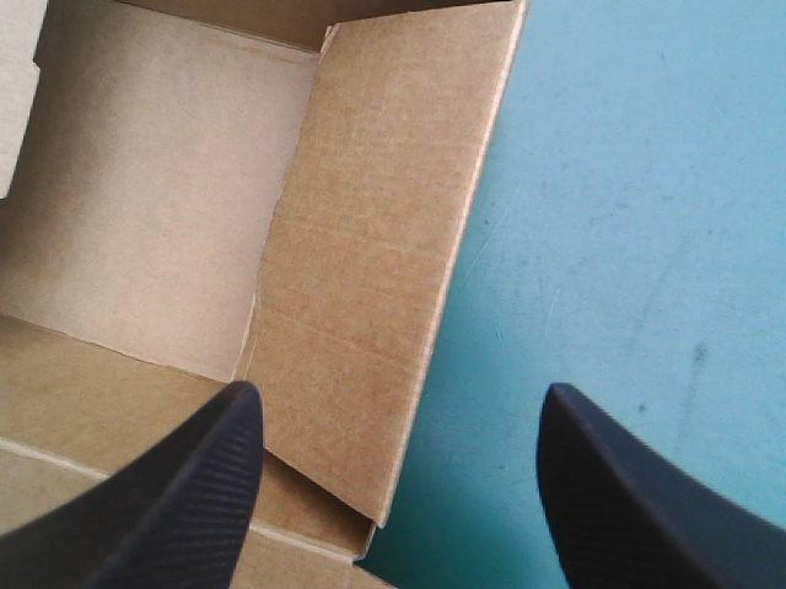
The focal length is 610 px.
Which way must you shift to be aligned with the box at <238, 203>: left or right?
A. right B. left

B

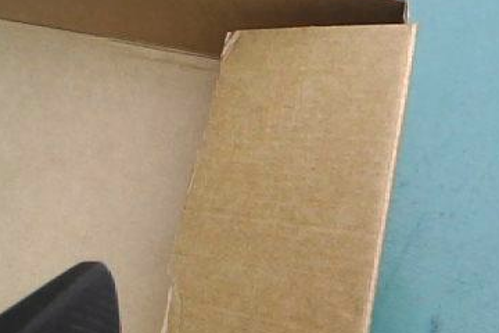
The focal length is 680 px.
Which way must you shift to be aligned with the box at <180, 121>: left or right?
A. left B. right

A

